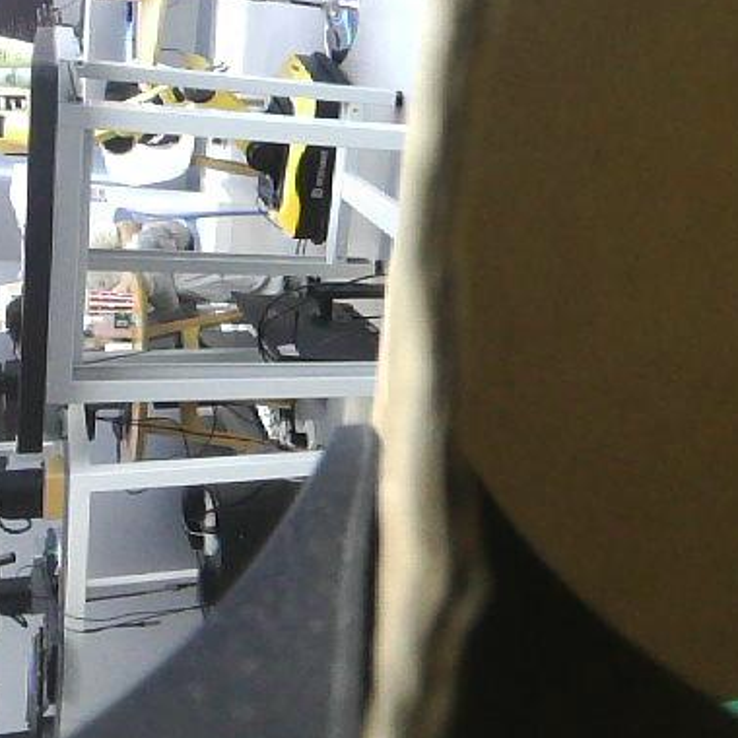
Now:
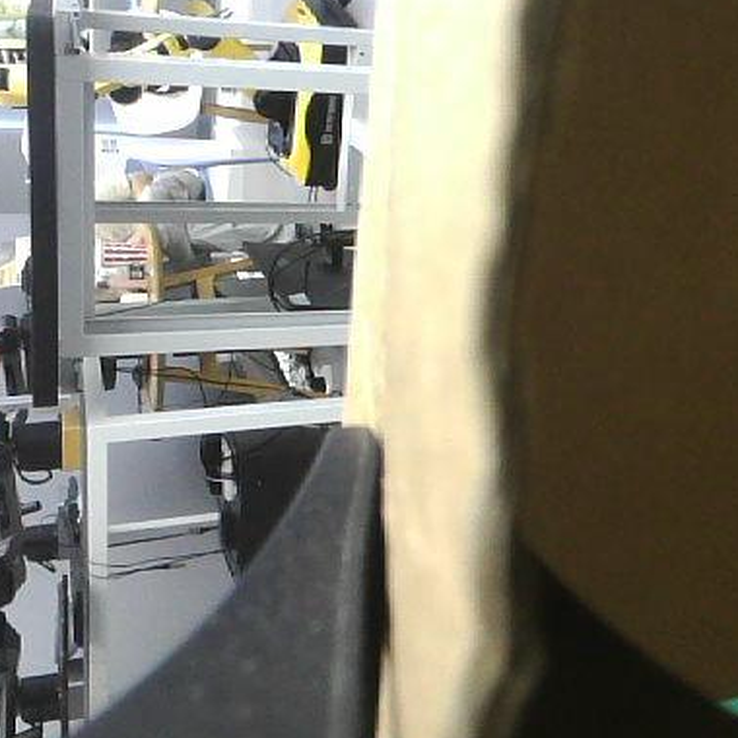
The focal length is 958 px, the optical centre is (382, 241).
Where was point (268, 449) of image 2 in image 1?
[252, 502]
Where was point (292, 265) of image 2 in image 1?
[281, 316]
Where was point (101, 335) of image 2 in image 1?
[88, 381]
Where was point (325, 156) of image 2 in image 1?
[315, 209]
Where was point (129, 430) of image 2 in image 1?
[113, 479]
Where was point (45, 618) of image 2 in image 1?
[16, 675]
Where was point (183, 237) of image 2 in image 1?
[170, 287]
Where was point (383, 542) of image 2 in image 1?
moved
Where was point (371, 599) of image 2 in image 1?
on the gripper
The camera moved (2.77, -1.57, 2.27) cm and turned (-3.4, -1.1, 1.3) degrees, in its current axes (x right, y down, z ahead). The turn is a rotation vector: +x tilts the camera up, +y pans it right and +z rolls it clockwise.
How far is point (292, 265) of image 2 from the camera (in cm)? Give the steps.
Match in image 1: (281, 316)
Lens distortion: small
With the camera's turn undone = (281, 316) rotated by (3.4, 1.1, -1.3) degrees = (301, 261)
Shift in x = 301 - 292 = 9 px, too small to triangulate
Depth ≈ 376.1 cm
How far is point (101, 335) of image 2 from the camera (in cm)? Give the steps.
Match in image 1: (88, 381)
Lens distortion: small
With the camera's turn undone = (88, 381) rotated by (3.4, 1.1, -1.3) degrees = (113, 329)
Shift in x = 113 - 101 = 12 px
Pixels from centre = 113 - 382 = -269 px
Depth = (focal length * move right - pixels from centre * move ahead) / shift = (958 * 2.77 - (-269) * 2.27) / 12 = (2653.66 - (-610.63)) / 12 = 3264.29 / 12 = 272.0 cm
